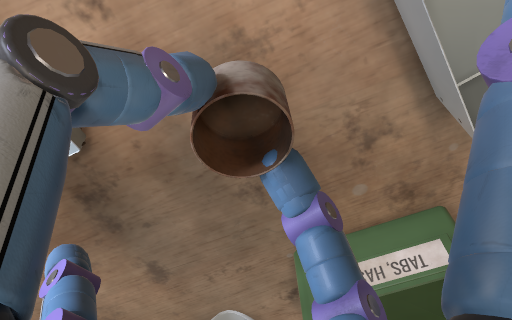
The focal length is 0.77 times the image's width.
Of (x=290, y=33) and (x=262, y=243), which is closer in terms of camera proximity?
(x=290, y=33)

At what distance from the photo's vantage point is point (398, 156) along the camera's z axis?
0.32 metres

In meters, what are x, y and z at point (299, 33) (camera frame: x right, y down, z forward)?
(0.027, -0.078, 0.247)

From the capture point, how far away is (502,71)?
0.254 feet

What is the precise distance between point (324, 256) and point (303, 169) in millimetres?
38

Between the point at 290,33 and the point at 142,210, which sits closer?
the point at 290,33

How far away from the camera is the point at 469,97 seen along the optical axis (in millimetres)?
264

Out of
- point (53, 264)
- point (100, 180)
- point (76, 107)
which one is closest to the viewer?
point (76, 107)

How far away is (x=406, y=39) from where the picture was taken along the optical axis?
254 mm

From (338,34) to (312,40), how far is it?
0.02 m

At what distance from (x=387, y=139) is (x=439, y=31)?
0.09 meters

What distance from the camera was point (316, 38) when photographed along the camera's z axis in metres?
0.25

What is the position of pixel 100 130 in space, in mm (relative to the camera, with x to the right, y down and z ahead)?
(-109, -21, 280)

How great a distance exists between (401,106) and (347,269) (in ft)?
0.55

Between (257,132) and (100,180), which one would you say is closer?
(257,132)

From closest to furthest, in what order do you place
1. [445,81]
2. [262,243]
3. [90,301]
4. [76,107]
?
[76,107], [90,301], [445,81], [262,243]

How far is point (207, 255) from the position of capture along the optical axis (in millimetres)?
375

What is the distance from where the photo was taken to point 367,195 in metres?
0.34

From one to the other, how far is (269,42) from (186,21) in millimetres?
52

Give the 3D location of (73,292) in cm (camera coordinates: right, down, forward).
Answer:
(-7.9, 5.7, 17.2)

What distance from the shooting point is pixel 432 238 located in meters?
0.33

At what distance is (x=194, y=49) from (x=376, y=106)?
0.13 metres

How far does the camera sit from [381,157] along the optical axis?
0.32 meters
